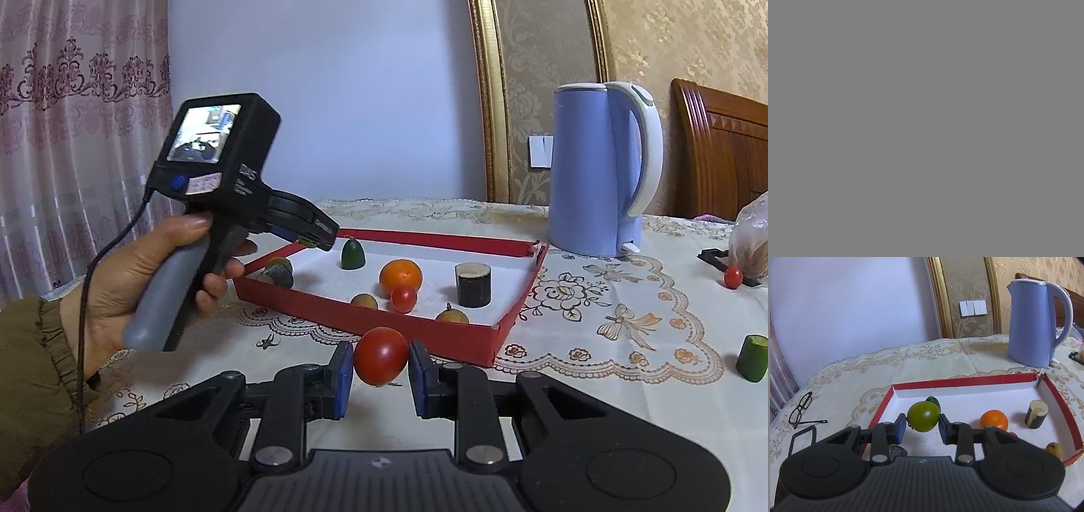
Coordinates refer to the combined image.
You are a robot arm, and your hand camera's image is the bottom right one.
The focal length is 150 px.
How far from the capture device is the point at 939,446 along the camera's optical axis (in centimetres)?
19.6

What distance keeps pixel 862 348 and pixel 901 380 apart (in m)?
0.64

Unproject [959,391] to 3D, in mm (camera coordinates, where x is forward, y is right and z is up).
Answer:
(277, 71, -19)

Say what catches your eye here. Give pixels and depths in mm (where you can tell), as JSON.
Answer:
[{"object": "red-rimmed box", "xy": [966, 380], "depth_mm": 269}, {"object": "dark cut cylinder", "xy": [1036, 414], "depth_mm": 159}, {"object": "blue kettle", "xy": [1035, 321], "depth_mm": 258}, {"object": "yellow fruit", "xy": [1054, 450]}, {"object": "small dark green fruit", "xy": [933, 402]}, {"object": "green tomato", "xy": [923, 419], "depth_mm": 138}]

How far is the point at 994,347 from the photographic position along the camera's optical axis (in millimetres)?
448

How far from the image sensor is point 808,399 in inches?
13.73

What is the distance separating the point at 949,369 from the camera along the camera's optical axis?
38.0 centimetres

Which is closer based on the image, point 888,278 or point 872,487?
point 872,487

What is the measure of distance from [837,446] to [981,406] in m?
0.23

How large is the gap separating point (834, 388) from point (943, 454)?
0.40 meters

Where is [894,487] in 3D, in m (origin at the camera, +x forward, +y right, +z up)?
(0.044, -0.011, -0.040)

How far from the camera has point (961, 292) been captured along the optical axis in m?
0.70

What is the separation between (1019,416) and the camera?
202 mm

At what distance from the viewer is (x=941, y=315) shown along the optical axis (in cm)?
74.9

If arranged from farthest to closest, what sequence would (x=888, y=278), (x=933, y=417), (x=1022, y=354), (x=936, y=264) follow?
(x=888, y=278), (x=936, y=264), (x=1022, y=354), (x=933, y=417)

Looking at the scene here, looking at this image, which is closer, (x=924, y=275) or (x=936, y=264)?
(x=936, y=264)

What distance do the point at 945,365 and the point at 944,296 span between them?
0.51 m

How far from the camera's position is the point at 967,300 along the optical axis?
0.73m
